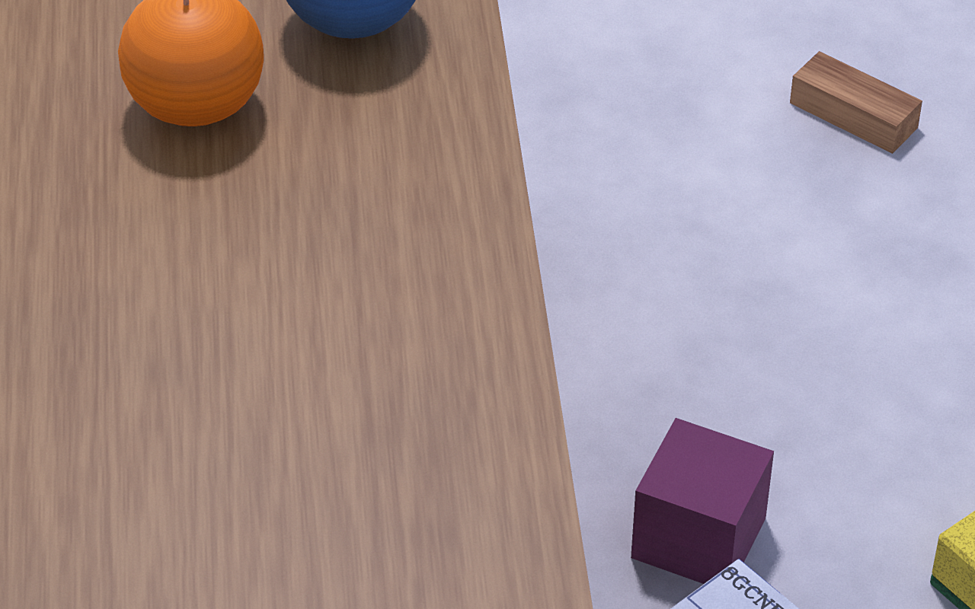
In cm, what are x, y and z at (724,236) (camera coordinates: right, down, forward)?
(12.3, -3.5, 142.8)

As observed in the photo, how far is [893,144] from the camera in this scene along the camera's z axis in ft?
4.82

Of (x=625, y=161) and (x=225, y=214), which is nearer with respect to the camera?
(x=225, y=214)

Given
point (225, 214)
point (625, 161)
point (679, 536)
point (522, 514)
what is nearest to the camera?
point (522, 514)

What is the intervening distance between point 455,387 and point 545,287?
0.33m

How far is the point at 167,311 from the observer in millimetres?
1104

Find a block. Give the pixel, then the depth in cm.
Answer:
(855, 102), 147.1 cm

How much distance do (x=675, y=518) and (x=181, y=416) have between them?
27.7cm

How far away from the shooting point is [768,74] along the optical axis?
1516 millimetres

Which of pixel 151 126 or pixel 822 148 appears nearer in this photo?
pixel 151 126

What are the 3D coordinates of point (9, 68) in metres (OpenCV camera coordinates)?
(-0.210, -0.104, 1.206)

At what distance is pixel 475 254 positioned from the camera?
1128 mm

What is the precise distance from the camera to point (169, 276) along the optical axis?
1.12m

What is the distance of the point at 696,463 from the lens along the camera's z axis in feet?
4.12

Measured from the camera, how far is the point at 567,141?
4.848 ft

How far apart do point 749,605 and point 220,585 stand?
27.4 cm

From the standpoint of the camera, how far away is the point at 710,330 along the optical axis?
1.38 meters

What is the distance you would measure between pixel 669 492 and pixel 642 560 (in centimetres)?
4.9
